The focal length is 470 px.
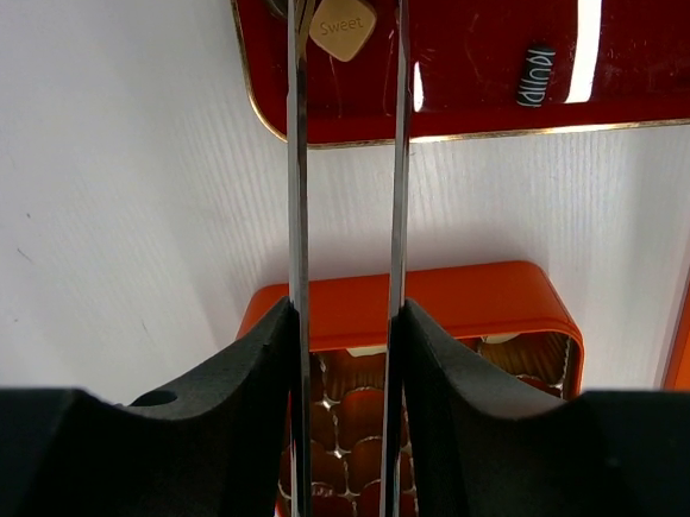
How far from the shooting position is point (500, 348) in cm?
27.2

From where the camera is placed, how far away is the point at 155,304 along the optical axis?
29.6 cm

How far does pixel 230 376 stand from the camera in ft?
0.278

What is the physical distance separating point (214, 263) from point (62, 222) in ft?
0.291

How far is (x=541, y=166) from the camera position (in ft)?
0.775

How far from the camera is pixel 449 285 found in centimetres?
25.5

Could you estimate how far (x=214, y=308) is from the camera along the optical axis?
0.295 meters

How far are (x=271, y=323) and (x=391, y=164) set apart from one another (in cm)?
14.6

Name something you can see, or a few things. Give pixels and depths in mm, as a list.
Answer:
- red tray (641, 94): 212 mm
- tan chocolate (342, 25): 195 mm

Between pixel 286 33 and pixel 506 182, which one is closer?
pixel 286 33

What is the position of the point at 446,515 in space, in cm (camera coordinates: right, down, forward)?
(1.7, 4.2, 7.6)

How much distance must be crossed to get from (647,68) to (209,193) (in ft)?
0.731

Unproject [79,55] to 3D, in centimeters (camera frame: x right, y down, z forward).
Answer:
(-12.6, -9.6, 22.1)

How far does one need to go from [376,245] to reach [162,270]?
0.425ft

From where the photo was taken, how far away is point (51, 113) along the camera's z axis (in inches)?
9.28

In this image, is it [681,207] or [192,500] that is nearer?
[192,500]

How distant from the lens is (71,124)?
0.238m
